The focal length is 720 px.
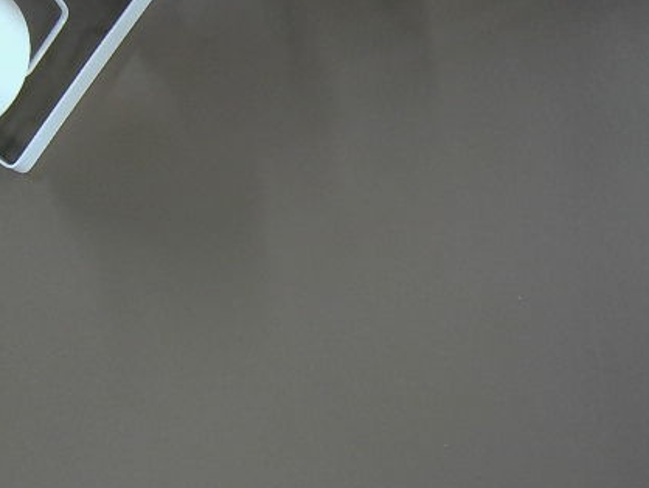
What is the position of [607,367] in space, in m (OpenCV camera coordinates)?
(0.142, 0.062, 0.361)

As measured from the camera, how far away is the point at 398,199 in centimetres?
37.7

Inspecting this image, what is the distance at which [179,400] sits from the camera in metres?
0.372

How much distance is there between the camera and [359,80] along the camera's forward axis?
38.5 cm

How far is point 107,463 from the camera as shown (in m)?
0.371

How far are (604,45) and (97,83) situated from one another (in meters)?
0.268

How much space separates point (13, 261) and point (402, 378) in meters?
0.216

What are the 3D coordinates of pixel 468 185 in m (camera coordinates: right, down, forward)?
(0.074, -0.030, 0.375)

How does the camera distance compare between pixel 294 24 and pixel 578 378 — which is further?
pixel 294 24

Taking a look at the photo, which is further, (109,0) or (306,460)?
(109,0)

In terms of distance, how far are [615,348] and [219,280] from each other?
20.5cm

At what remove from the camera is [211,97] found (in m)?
0.390

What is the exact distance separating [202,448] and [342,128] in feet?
0.597

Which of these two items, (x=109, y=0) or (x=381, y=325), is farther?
(x=109, y=0)

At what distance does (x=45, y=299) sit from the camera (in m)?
0.383

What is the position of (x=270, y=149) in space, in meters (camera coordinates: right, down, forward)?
(-0.028, -0.049, 0.384)

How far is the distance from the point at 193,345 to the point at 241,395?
36mm

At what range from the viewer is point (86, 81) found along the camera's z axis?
39.1 centimetres

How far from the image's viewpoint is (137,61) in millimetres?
394

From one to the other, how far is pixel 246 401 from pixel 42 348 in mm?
112

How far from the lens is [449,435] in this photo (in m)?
0.362
